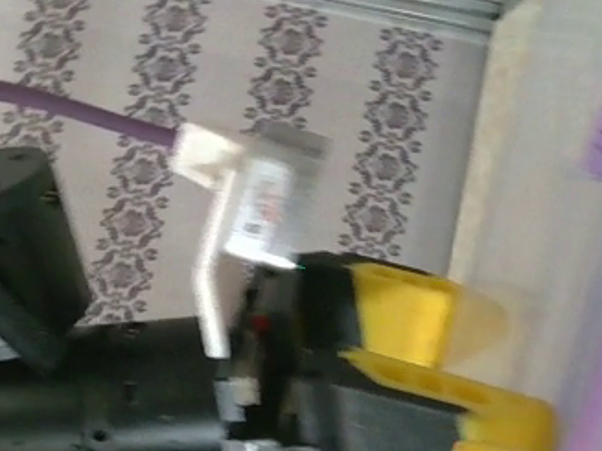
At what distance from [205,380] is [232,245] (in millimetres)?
51

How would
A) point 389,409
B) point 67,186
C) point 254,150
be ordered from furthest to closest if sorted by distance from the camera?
point 67,186, point 254,150, point 389,409

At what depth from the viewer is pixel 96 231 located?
798mm

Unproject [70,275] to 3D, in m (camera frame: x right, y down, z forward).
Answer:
(-0.082, 0.018, 0.252)

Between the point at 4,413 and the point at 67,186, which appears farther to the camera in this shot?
the point at 67,186

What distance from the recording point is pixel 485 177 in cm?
70.4

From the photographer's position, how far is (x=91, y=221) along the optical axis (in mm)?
797

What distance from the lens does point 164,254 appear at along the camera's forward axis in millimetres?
807

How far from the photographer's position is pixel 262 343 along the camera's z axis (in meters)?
0.250

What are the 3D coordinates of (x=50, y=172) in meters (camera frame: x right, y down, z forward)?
(-0.087, -0.018, 0.243)

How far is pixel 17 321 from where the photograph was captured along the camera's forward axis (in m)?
0.238

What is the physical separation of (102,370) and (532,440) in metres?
0.143

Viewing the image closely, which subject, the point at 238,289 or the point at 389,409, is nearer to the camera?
the point at 389,409

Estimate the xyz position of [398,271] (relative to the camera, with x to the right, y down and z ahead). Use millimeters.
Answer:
(40, 19, 311)

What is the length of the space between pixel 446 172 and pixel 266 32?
257 mm

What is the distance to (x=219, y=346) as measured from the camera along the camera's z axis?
0.242 m

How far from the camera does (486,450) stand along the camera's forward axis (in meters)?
0.090

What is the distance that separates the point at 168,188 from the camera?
0.807 metres

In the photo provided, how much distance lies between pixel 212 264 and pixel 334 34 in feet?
2.091

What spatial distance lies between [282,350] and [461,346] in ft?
0.297

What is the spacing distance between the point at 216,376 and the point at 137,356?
0.042m

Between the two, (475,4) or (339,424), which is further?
(475,4)

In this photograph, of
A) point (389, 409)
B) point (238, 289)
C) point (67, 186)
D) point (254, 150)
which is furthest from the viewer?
point (67, 186)
